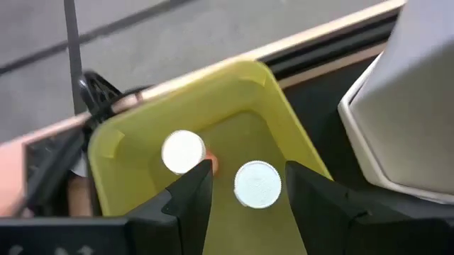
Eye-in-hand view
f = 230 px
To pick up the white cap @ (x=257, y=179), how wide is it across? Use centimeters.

About 2.8 centimeters.

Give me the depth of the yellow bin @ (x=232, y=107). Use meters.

That's 0.210 meters.

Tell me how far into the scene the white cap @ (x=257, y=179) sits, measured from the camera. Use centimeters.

Close to 13.7 centimeters.

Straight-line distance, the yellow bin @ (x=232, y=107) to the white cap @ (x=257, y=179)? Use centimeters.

approx 9.0 centimeters

